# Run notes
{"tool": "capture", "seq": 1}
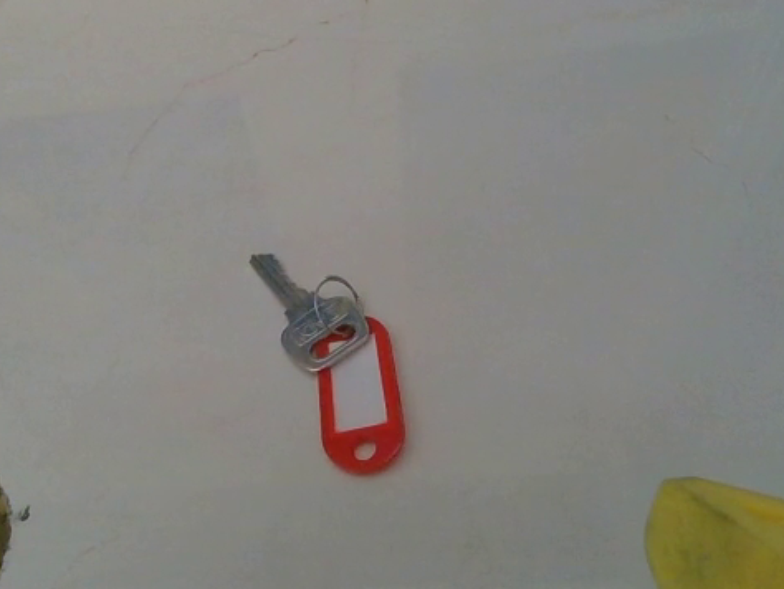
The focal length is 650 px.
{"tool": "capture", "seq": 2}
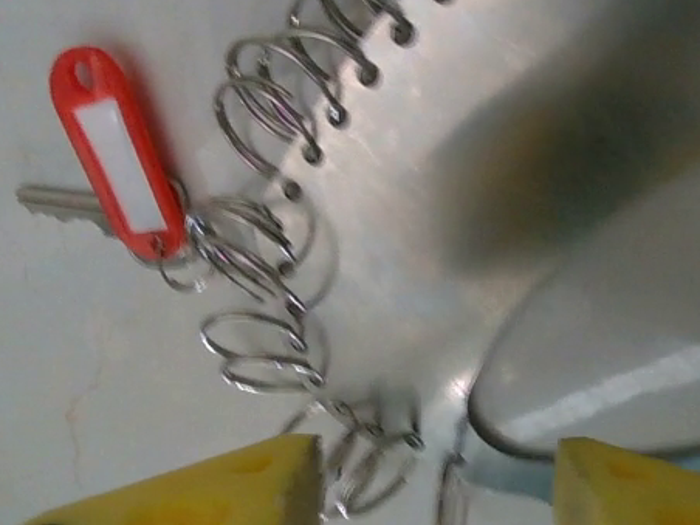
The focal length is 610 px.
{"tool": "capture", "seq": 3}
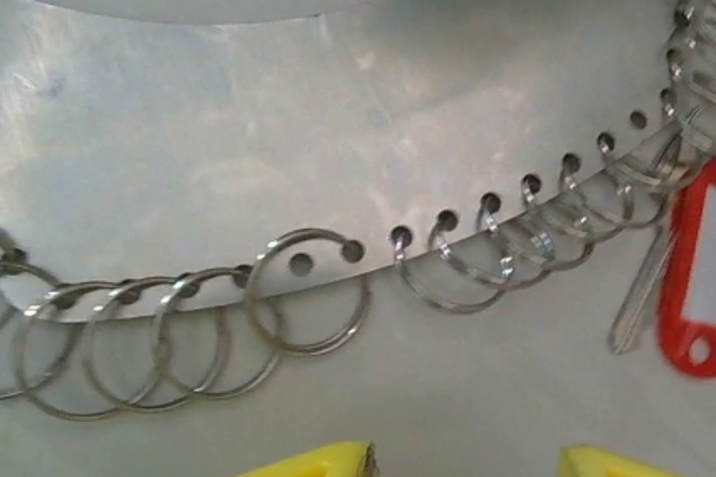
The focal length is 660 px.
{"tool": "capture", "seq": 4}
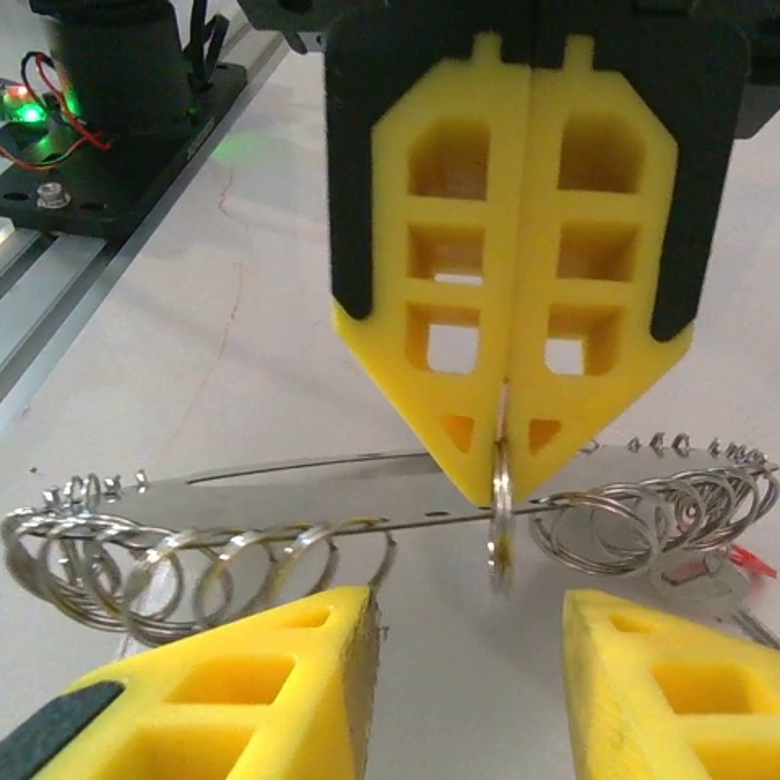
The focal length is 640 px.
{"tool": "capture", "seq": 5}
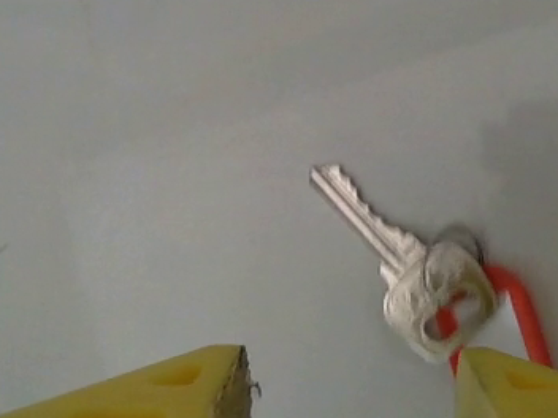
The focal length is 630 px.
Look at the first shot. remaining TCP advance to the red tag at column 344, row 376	3.3 in
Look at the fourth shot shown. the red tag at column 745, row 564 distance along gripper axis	3.5 in
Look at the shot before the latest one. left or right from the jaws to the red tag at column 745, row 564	right
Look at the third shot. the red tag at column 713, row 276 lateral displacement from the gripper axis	right: 2.1 in
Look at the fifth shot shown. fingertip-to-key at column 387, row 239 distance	2.2 in
